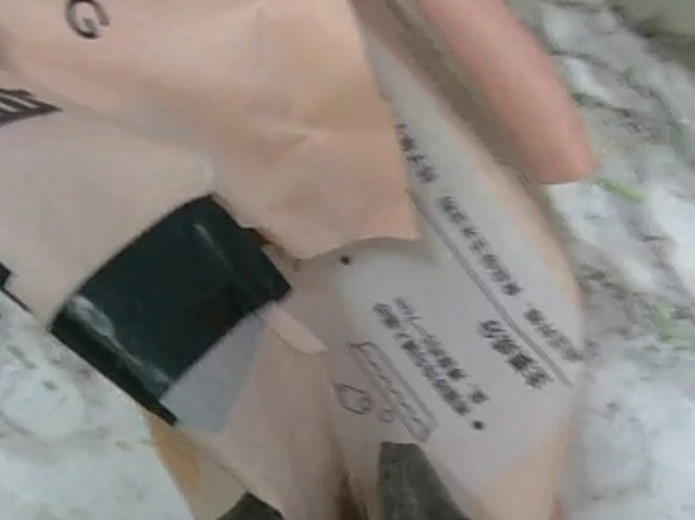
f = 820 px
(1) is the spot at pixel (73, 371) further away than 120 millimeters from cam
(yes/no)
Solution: Yes.
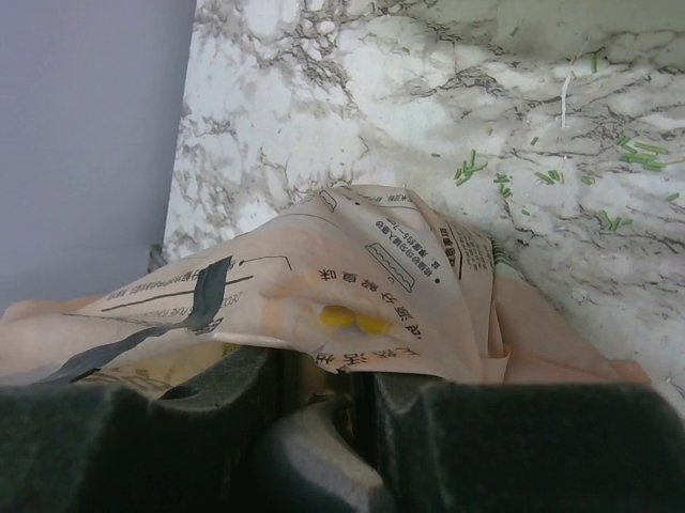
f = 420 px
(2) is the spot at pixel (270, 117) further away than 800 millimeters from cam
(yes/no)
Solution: No.
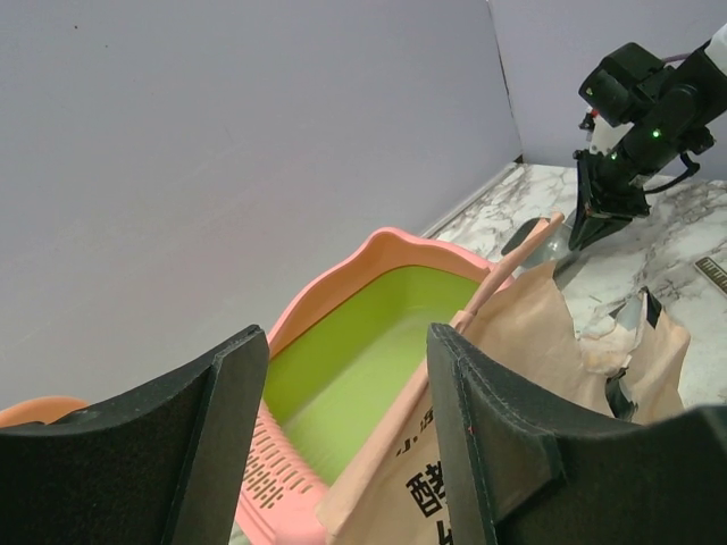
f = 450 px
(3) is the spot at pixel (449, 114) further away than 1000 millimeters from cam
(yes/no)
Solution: No.
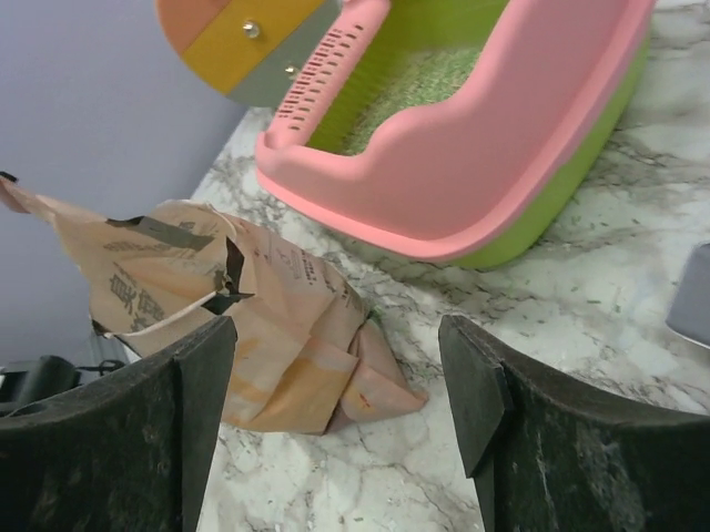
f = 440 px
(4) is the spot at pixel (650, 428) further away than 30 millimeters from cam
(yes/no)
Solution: Yes.
